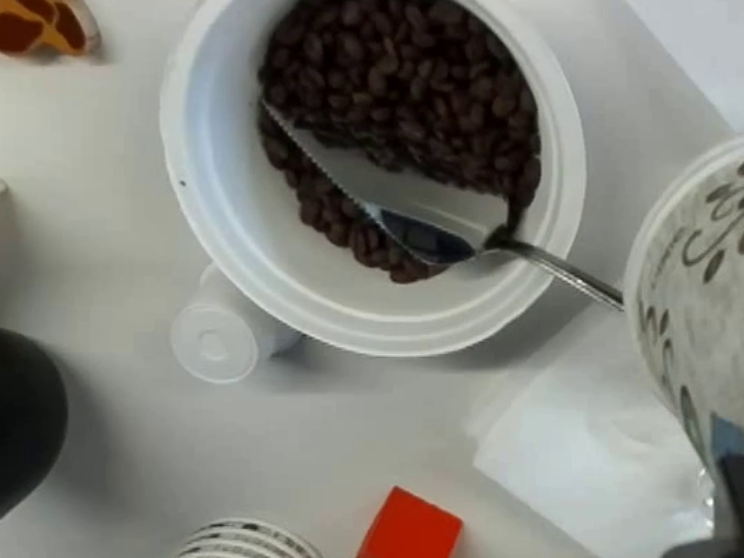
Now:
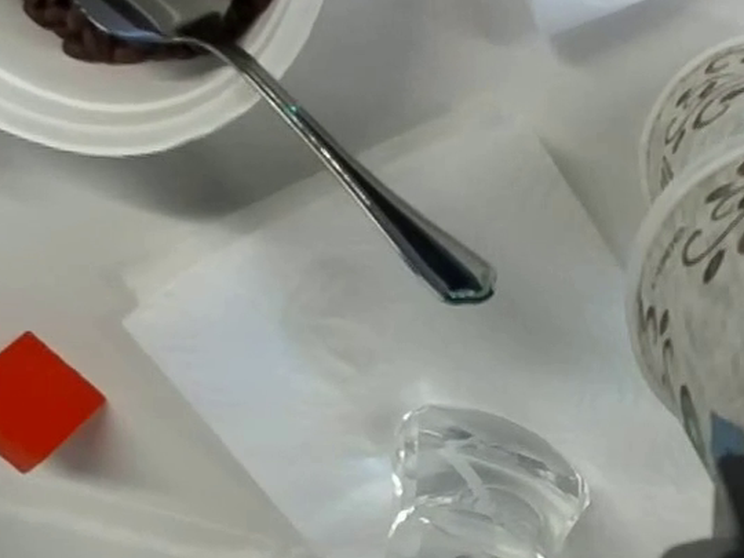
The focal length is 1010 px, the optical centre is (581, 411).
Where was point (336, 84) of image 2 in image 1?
[594, 243]
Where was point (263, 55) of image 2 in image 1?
[549, 244]
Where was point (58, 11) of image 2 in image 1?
[382, 253]
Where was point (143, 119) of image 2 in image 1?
[469, 317]
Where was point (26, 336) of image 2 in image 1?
[395, 490]
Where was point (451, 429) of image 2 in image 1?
hidden
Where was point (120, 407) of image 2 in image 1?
[474, 524]
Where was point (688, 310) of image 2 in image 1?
moved
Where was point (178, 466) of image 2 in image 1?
out of view
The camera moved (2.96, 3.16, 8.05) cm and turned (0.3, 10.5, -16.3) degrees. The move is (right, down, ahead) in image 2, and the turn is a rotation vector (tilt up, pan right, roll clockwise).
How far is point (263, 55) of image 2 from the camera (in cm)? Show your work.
Match in image 1: (549, 244)
Lens distortion: small
With the camera's turn undone = (549, 244) rotated by (-0.3, -10.5, 16.3) degrees = (412, 218)
Parallax in y = 218 − 55 = 163 px
Pixels from centre = 218 − 411 = -193 px
Depth = (focal length × move down − pixels from centre × move ahead) ÷ parallax = (1010 × 3.16 − (-193) × 8.05) ÷ 163 = (3191.6 − (-1553.65)) ÷ 163 = 4745.25 ÷ 163 = 29.1 cm
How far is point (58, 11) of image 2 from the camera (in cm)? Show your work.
Match in image 1: (382, 253)
Lens distortion: small
With the camera's turn undone = (382, 253) rotated by (-0.3, -10.5, 16.3) degrees = (239, 172)
Parallax in x = 239 − 58 = 181 px
Pixels from centre = 239 − 581 = -342 px
Depth = (focal length × move right − pixels from centre × move ahead) ÷ parallax = (1010 × 2.96 − (-342) × 8.05) ÷ 181 = (2989.6 − (-2753.1)) ÷ 181 = 5742.7 ÷ 181 = 31.7 cm
